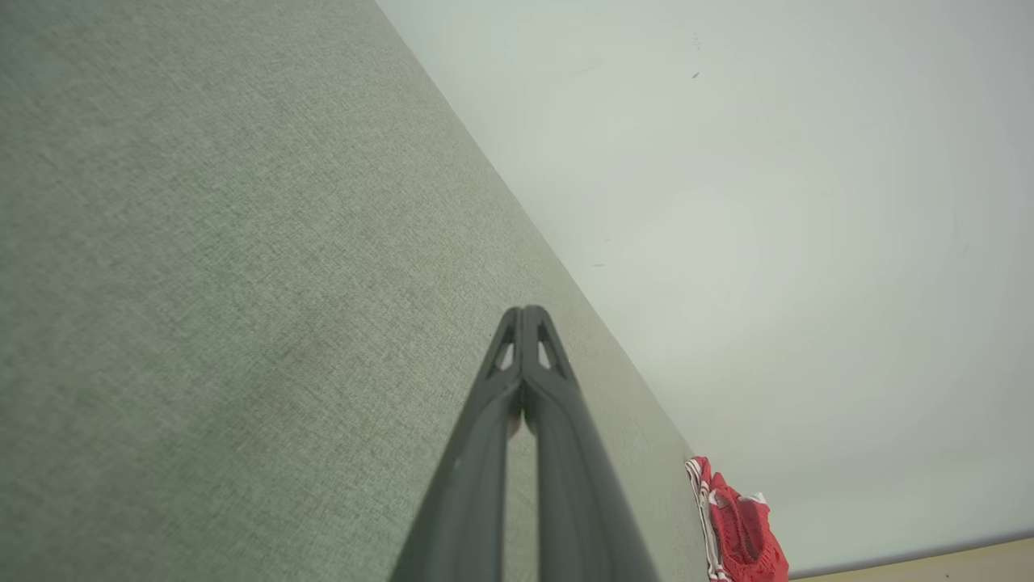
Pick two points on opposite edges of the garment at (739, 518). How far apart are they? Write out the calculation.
Real span ~ 8.9 cm
Endpoints: (702, 527), (768, 513)
Span in pixels = sqrt((768 - 702)**2 + (527 - 513)**2) = 67 px
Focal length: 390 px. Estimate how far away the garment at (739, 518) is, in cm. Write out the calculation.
Distance = focal length * real span / span in pixels = 390 * 8.9 / 67 = 51.8 cm
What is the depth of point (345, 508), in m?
0.161
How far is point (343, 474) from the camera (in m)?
0.166
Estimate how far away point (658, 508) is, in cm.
44.1
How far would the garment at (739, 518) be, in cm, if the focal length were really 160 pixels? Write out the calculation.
Distance = focal length * real span / span in pixels = 160 * 8.9 / 67 = 21.3 cm
